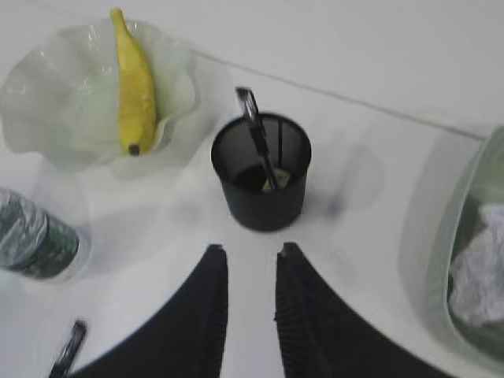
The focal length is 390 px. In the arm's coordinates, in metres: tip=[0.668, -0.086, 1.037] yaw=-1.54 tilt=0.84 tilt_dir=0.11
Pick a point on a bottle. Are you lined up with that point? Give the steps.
Bottle: at (39, 246)
Spot straight below the gripper: (271, 313)
Offset right in the picture ~ -0.190 m
Offset up in the picture ~ 0.055 m
Picture right, in the arm's axes = (cos(yaw), sin(yaw)) = (cos(-1.54), sin(-1.54)) = (0.031, -1.000)
Picture up, in the arm's axes = (-sin(yaw), cos(yaw)) = (1.000, 0.031)
Move = offset right * picture right + offset up * picture up = -0.190 * (0.031, -1.000) + 0.055 * (1.000, 0.031) = (0.049, 0.192) m
Target = tip + move = (0.668, -0.086) + (0.049, 0.192) = (0.717, 0.106) m
Length of the move = sqrt(0.049**2 + 0.192**2) = 0.198 m
Lined up (within 0.02 m)? 0.198 >= 0.02, so no
